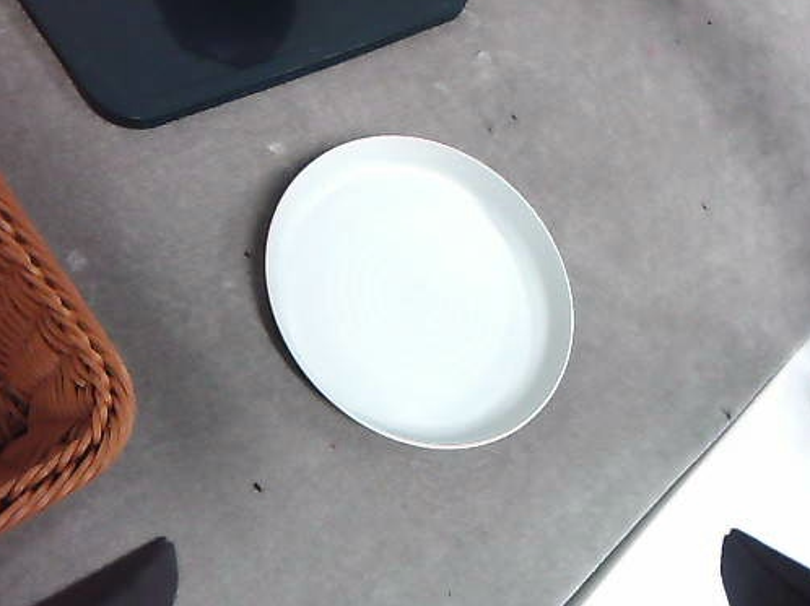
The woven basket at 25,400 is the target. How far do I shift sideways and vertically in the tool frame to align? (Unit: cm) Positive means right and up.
-17.9, -4.7
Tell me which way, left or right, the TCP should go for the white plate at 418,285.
left
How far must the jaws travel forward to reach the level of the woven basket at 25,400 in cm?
18.2
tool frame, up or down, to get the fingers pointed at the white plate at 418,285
down
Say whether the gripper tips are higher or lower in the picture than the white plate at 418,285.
lower
